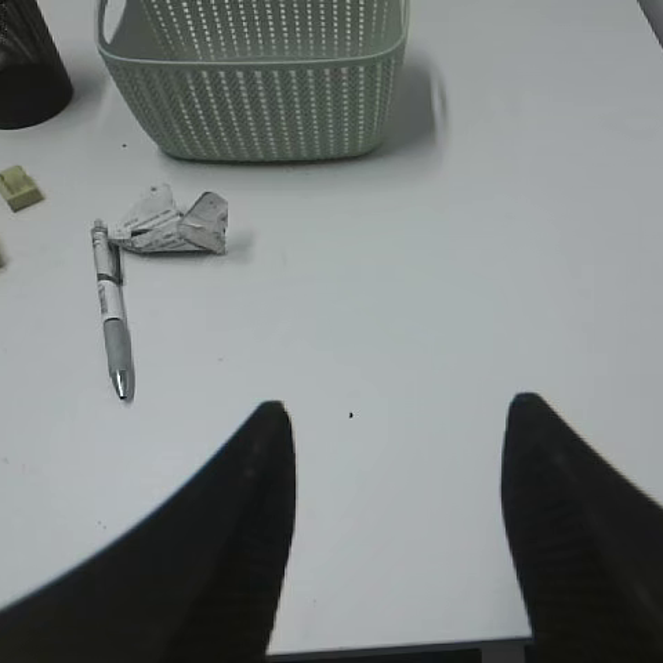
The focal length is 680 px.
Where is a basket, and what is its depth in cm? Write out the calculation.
Pixel: (253, 76)
Endpoints: (113, 81), (397, 81)
Apparent size = 397 - 113 = 284 px
True size: about 18.5 cm
Depth = focal length * true size / apparent size = 680 * 18.5 / 284 = 44.3 cm
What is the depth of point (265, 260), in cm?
44.4
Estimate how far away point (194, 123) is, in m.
0.465
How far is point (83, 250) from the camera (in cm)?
44.9
